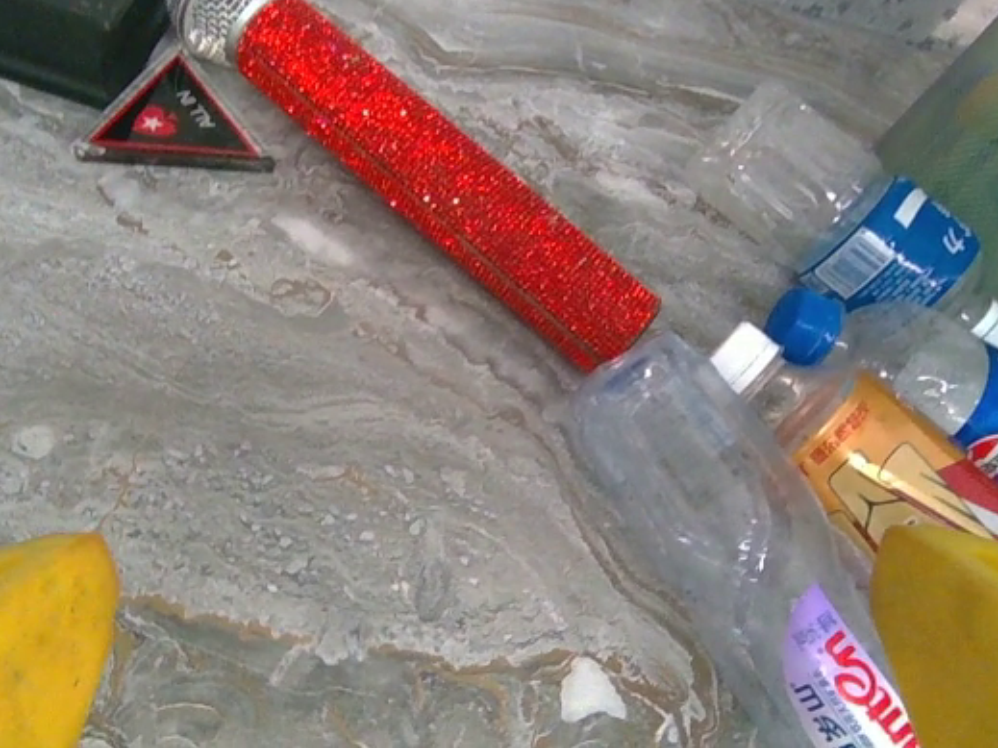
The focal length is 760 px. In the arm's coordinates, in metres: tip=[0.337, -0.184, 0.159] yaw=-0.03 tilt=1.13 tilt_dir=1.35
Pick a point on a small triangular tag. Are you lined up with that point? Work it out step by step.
Small triangular tag: pixel (177, 124)
Where the gripper would land if it went straight down: (297, 721)
Offset right in the image ≈ -0.076 m
Offset up in the image ≈ 0.191 m
Image right, in the arm's axes = (cos(yaw), sin(yaw)) = (cos(-0.03), sin(-0.03)) = (1.000, -0.030)
Image up, in the arm's axes = (-sin(yaw), cos(yaw)) = (0.030, 1.000)
Move = offset right × image right + offset up × image up = -0.076 × (1.000, -0.030) + 0.191 × (0.030, 1.000) = (-0.070, 0.193) m
Target = tip + move = (0.337, -0.184) + (-0.070, 0.193) = (0.267, 0.009) m
Distance to move = √((-0.070)² + 0.193²) = 0.205 m
Lined up (within 0.02 m)? 0.205 ≥ 0.02, so no
